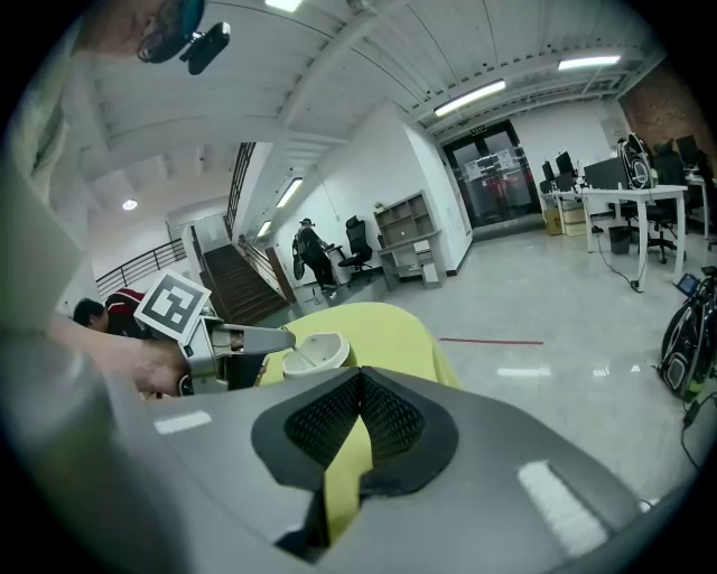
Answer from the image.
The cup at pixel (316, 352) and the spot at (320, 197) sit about 3.77 m from each other.
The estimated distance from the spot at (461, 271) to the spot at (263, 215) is 4.97 m.
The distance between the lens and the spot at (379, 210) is 2.53 m.
